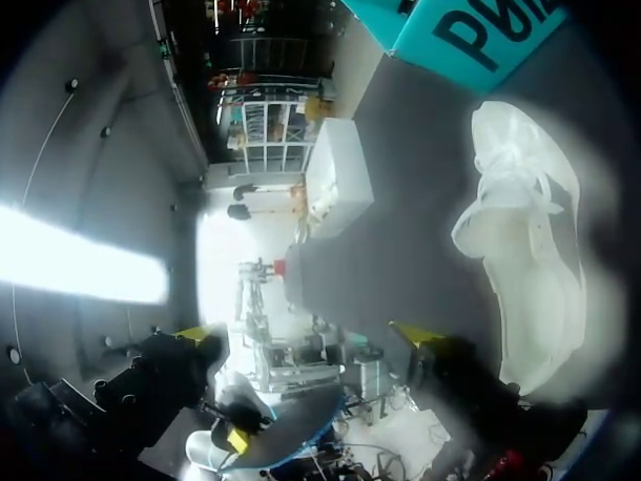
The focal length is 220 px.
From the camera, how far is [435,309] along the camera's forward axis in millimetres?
345

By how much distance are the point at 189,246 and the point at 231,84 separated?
352.1 cm

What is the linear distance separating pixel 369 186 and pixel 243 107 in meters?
3.345

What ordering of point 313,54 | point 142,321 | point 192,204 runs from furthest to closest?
point 192,204
point 313,54
point 142,321

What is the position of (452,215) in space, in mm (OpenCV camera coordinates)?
(208, -40, 304)

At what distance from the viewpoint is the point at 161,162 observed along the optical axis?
3553 mm

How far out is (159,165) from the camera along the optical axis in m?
3.484

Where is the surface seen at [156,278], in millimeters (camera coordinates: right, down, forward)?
(-3017, 695, 3223)

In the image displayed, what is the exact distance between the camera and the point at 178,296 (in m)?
4.042

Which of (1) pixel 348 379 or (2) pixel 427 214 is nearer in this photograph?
(2) pixel 427 214

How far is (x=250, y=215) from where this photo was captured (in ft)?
15.923

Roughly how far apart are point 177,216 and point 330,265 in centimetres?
494.6

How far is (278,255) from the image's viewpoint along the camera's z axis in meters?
4.761

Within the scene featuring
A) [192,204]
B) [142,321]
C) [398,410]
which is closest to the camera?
[398,410]

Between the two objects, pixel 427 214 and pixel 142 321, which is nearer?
pixel 427 214

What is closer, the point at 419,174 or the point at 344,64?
the point at 419,174

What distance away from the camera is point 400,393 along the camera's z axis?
1577 mm

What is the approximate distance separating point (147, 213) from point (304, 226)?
137.30 inches

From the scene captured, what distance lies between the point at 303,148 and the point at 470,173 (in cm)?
500.7

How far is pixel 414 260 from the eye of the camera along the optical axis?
0.410 m

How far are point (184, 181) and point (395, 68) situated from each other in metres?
5.783

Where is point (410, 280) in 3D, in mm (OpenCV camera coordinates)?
(185, 82, 425)

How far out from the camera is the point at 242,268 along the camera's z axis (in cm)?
172.9
